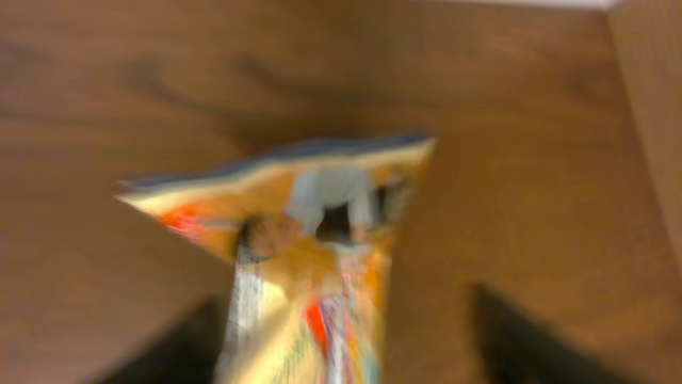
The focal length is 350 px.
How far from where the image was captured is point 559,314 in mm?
238

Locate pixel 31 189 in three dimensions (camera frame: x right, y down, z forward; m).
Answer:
(-0.169, -0.001, 0.189)

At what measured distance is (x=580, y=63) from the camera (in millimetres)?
285

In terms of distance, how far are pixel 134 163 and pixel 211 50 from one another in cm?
8.7

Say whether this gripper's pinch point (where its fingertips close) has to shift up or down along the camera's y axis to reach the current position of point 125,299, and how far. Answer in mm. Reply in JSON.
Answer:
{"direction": "down", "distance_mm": 25}

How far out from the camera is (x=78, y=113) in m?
0.200

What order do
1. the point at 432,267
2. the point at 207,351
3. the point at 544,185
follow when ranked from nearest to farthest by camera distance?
the point at 207,351, the point at 432,267, the point at 544,185

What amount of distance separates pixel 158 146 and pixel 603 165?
0.324 meters

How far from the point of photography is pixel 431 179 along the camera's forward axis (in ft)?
0.773

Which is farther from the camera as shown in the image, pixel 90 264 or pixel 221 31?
pixel 221 31

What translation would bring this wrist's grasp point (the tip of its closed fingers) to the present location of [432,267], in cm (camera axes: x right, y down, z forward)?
(6.1, 1.5, 12.9)

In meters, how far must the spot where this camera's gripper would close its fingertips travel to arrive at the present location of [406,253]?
0.134

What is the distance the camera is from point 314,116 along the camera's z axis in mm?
229

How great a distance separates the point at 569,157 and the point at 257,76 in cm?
24.0

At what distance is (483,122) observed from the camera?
25.4 centimetres

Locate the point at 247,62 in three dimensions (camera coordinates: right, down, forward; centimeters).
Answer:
(-5.9, -8.4, 22.7)

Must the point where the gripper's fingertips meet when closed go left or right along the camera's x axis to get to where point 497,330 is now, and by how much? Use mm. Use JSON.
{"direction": "right", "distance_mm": 33}

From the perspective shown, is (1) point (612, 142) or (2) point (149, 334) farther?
(1) point (612, 142)

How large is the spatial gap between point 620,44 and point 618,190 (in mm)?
125

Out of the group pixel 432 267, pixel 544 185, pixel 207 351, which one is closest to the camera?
pixel 207 351

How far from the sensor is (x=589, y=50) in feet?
0.951

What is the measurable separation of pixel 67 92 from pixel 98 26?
0.152ft

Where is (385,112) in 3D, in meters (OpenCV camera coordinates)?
(0.033, -0.054, 0.239)

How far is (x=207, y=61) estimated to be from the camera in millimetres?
221

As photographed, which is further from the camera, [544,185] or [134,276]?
[544,185]

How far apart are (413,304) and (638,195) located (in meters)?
0.211

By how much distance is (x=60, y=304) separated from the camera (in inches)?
7.20
